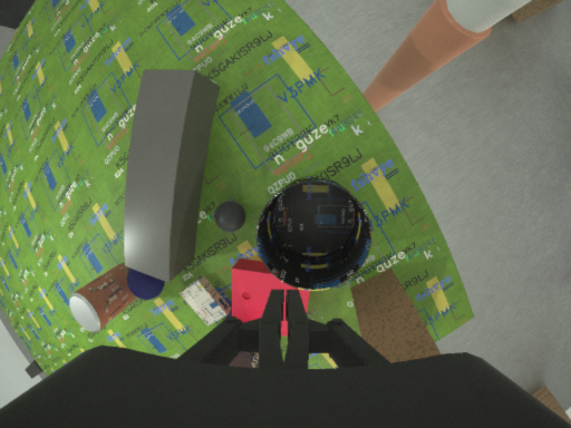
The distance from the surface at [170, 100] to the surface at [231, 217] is 5.9 inches.
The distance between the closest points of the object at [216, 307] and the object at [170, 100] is 1.0 inches.
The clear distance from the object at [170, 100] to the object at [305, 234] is 3.9 inches.
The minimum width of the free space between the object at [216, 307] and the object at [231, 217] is 3.5 inches.
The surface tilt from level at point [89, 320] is 1°.
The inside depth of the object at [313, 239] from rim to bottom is 3.4 inches.
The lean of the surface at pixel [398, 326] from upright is 0°.
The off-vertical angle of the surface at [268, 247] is 1°.
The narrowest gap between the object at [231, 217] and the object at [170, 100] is 1.2 inches.
